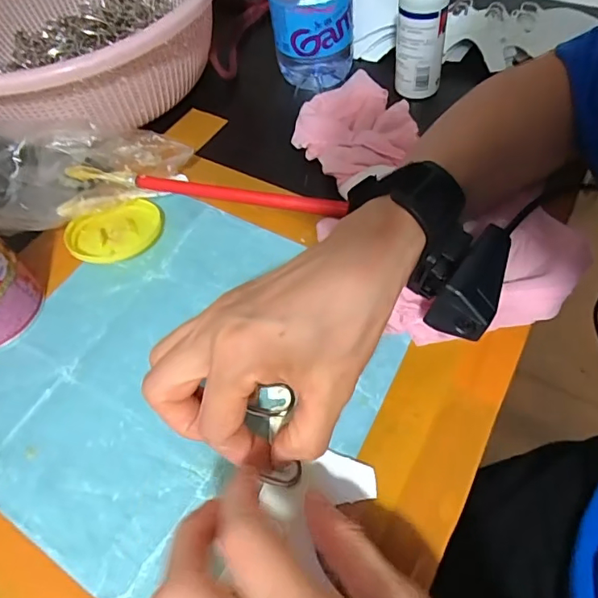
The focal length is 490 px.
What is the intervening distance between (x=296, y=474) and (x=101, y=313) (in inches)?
6.73

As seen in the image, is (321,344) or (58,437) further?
(58,437)

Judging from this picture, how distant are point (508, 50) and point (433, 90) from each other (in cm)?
8.0

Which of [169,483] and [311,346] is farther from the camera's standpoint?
[169,483]

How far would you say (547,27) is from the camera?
16.15 inches

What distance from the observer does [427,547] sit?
9.74 inches

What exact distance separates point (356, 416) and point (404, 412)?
26 mm

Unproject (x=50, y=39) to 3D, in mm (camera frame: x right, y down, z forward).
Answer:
(-261, -274, 486)

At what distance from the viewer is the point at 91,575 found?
260 mm

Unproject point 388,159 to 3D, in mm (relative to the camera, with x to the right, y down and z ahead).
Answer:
(65, -101, 342)

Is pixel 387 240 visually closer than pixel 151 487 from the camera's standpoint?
Yes

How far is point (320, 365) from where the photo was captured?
0.227m

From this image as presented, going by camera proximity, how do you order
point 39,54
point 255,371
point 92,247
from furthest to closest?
point 39,54, point 92,247, point 255,371

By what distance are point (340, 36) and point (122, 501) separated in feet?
1.228

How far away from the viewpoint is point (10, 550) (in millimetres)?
270

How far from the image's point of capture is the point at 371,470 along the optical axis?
0.266 meters

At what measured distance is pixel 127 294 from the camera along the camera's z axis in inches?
13.37

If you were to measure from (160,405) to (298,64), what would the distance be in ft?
1.054

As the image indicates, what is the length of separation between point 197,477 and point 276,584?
111 mm

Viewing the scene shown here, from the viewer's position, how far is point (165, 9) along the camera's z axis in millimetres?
493

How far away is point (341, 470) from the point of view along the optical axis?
267 mm

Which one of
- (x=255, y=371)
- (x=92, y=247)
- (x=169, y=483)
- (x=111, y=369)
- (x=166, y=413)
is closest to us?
(x=255, y=371)

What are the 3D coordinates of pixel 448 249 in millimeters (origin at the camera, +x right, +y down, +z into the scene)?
(81, -28, 261)
